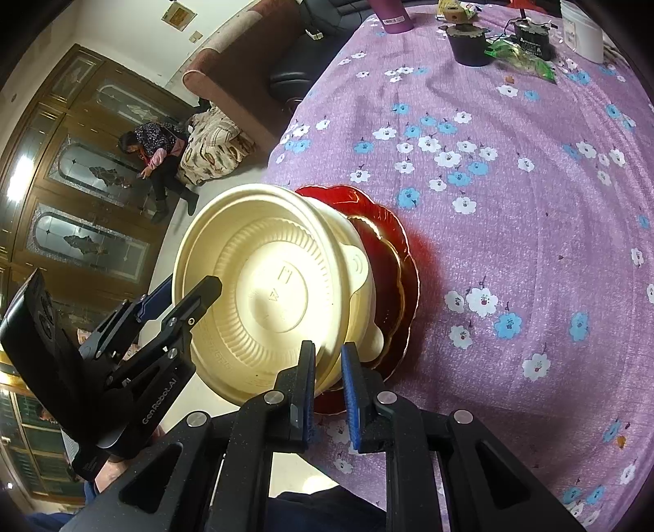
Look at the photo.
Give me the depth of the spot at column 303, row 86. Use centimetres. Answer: 97.3 cm
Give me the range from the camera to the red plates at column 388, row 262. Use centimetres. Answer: 19.0 cm
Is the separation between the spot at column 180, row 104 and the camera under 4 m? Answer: yes
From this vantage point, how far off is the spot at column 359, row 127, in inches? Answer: 10.6 in
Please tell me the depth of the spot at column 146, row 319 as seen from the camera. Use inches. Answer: 6.4 in
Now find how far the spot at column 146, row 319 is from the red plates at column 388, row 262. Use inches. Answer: 7.8 in
